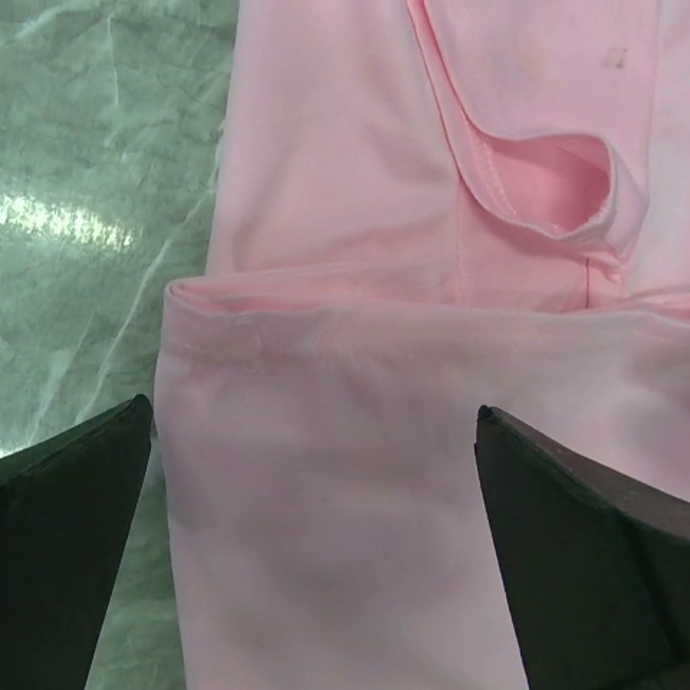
Are my finger tips less than 60 millimetres off from the pink cloth at (477, 209)? Answer yes or no. no
